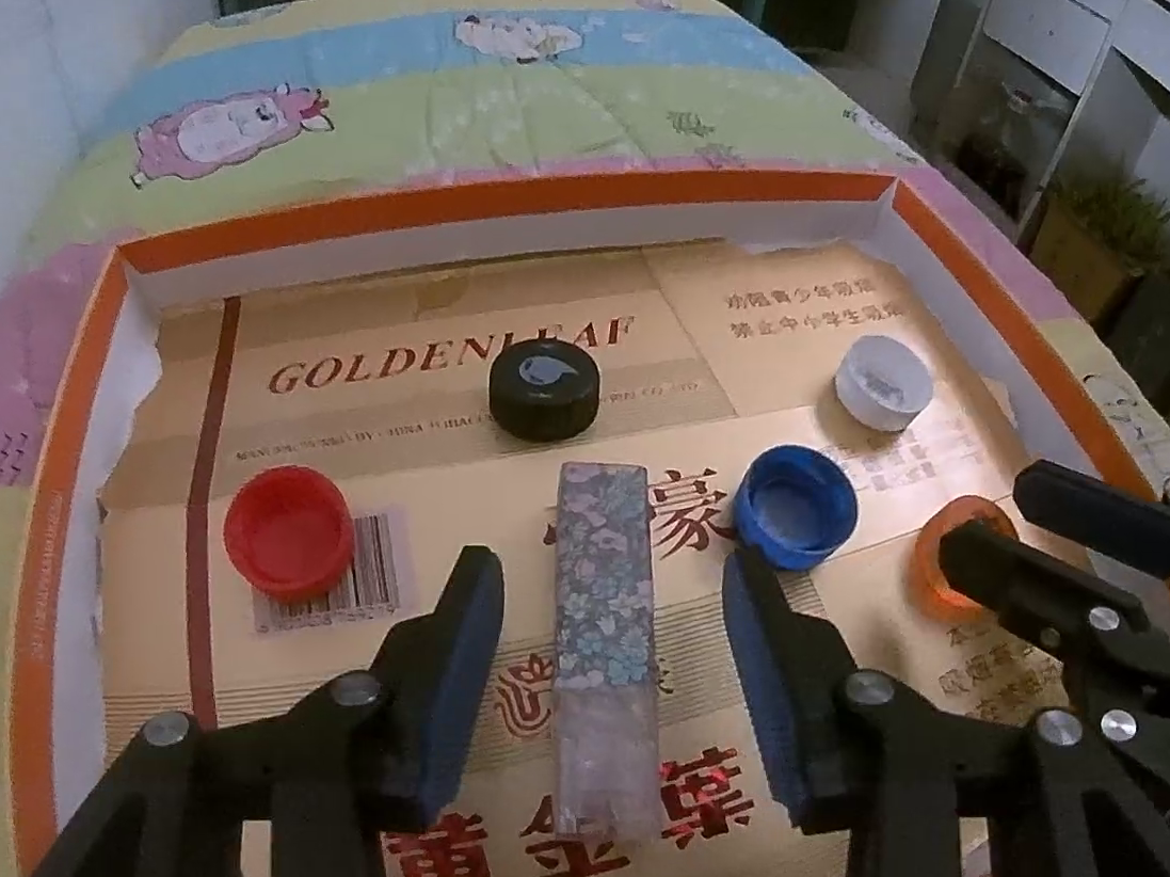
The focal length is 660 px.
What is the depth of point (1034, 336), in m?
0.19
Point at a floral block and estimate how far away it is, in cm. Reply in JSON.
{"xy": [602, 608], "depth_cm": 12.3}
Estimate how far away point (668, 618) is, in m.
0.14
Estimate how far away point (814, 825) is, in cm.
6.5
